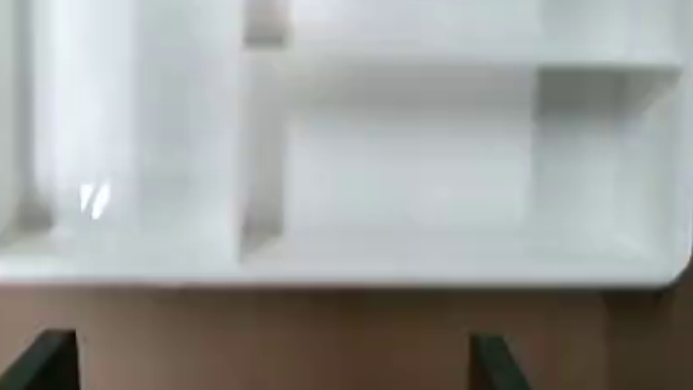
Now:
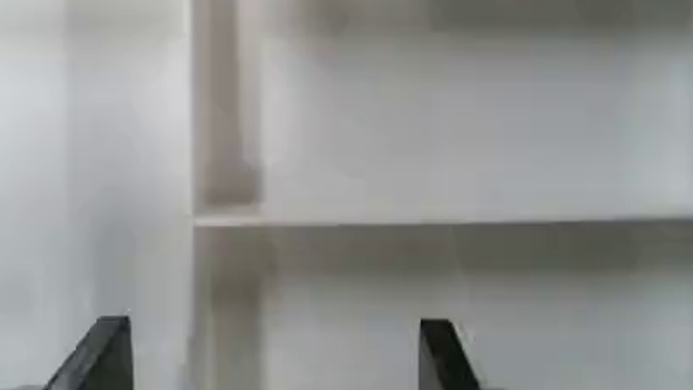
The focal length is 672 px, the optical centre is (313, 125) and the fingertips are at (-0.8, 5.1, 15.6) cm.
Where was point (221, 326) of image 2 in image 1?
[257, 139]
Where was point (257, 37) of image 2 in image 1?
out of view
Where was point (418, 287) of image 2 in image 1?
[408, 119]
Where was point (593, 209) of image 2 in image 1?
[544, 58]
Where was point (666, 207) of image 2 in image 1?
[599, 58]
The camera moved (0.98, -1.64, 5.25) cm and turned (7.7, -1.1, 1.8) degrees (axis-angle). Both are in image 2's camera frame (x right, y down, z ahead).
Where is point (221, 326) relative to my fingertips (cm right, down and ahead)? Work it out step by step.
Same point in image 1: (257, 139)
Lens distortion: small
Without the rotation = (257, 139) rotated by (-7.7, 1.1, -1.8) degrees = (271, 232)
Disparity in y = 232 − 326 = -94 px
Pixels from centre = 232 − 125 = 107 px
Depth = (focal length × move down − pixels from centre × move ahead) ÷ disparity = (672 × (-1.64) − 107 × 5.25) ÷ (-94) = (-1102.08 − 561.75) ÷ (-94) = -1663.83 ÷ (-94) = 17.7 cm
Right of the camera = (x − centre x) × depth ÷ focal length = (221 − 313) × 17.7 ÷ 672 = -2.4 cm
Down from the camera = (y − centre y) × depth ÷ focal length = (326 − 125) × 17.7 ÷ 672 = 5.3 cm
Offset = (right, down, depth) − fingertips = (-2.4, 5.3, 17.7) − (-0.8, 5.1, 15.6) = (-1.6, 0.2, 2.1) cm
Would closing now pinch that exact spot? no
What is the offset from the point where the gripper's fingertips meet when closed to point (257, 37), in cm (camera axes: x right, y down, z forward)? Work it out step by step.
Same point in image 1: out of view, so can't triangulate
Estimated depth ≈ 18.5 cm
Right of the camera = (x − centre x) × depth ÷ focal length = (257 − 313) × 18.5 ÷ 672 = -1.5 cm
Down from the camera = (y − centre y) × depth ÷ focal length = (37 − 125) × 18.5 ÷ 672 = -2.4 cm
Offset = (right, down, depth) − fingertips = (-1.5, -2.4, 18.5) − (-0.8, 5.1, 15.6) = (-0.7, -7.5, 2.9) cm
Would closing now pinch that exact spot? no
